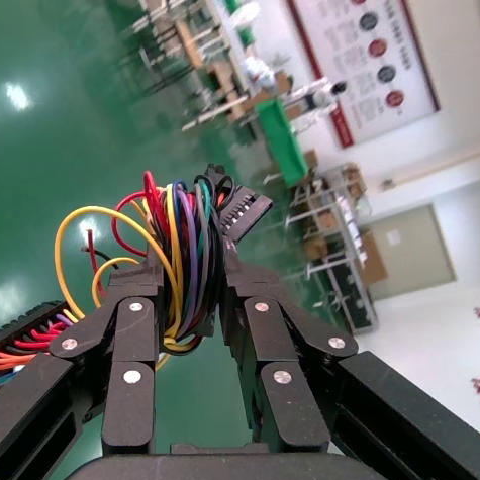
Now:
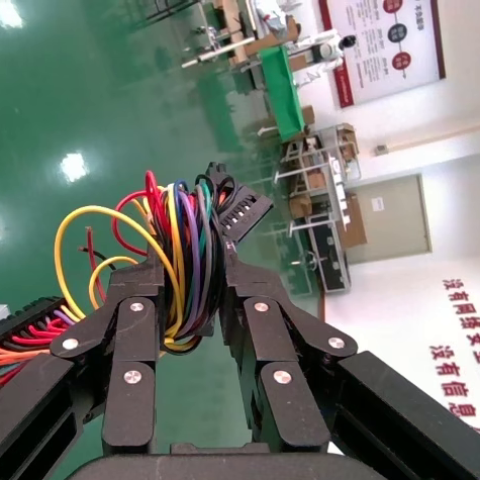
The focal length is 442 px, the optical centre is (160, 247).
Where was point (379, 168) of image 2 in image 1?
[389, 202]
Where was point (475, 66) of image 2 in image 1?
[468, 96]
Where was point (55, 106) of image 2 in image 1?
[66, 180]
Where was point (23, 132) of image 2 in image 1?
[39, 207]
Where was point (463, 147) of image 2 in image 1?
[471, 172]
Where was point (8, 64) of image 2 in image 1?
[21, 147]
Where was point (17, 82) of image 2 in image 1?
[30, 162]
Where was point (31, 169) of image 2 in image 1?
[48, 240]
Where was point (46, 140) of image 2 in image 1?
[61, 212]
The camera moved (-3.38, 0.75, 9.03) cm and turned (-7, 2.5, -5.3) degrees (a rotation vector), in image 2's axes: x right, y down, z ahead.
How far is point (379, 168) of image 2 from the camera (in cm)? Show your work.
Match in image 1: (389, 202)
Lens distortion: small
Corrected for the turn = (389, 202) rotated by (7, -2.5, 5.3) degrees = (374, 169)
Disparity in x = 374 - 379 = -5 px, too small to triangulate
Depth by eye ≈ 741.4 cm
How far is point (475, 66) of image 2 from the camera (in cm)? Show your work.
Match in image 1: (468, 96)
Lens distortion: small
Corrected for the turn = (468, 96) rotated by (7, -2.5, 5.3) degrees = (469, 68)
Disparity in x = 469 - 475 = -6 px, too small to triangulate
Depth by eye ≈ 660.9 cm
